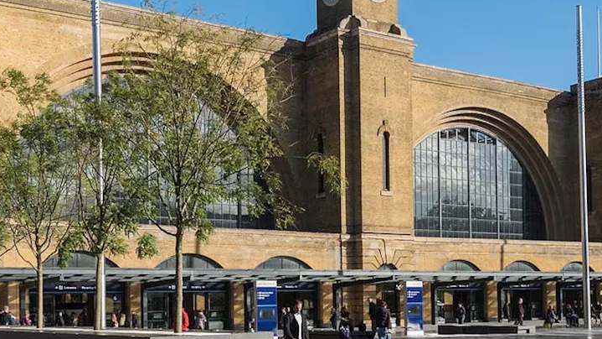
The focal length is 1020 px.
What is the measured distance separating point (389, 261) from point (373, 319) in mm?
19210

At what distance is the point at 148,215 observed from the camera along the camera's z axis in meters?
20.7

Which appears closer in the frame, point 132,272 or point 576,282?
point 132,272

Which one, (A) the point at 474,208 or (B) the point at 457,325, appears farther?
(A) the point at 474,208

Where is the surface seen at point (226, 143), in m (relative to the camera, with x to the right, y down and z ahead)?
(-1.48, -0.53, 20.33)

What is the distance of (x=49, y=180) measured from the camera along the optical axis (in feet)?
88.5

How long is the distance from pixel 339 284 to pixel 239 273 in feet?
25.9

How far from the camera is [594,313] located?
179 feet

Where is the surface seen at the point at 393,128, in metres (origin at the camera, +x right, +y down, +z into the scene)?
(4.39, -1.94, 48.77)

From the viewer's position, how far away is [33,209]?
25796mm

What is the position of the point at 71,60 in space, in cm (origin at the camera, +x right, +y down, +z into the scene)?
(-936, -442, 4155)

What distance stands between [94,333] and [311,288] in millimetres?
26265

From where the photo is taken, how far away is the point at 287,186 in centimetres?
4930

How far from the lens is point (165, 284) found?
40.1 meters

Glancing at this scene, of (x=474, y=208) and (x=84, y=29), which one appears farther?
(x=474, y=208)

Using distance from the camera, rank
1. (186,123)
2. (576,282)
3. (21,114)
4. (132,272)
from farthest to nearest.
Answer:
(576,282) > (132,272) > (21,114) > (186,123)

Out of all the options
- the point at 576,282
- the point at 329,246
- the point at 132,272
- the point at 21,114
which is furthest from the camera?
the point at 576,282

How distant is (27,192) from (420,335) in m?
20.2

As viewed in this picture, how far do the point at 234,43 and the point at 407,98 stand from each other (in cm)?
2744

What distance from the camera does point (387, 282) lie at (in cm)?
4527

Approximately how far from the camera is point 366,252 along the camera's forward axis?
46.8 metres

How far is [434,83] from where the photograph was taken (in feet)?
177

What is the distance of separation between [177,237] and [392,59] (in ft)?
101
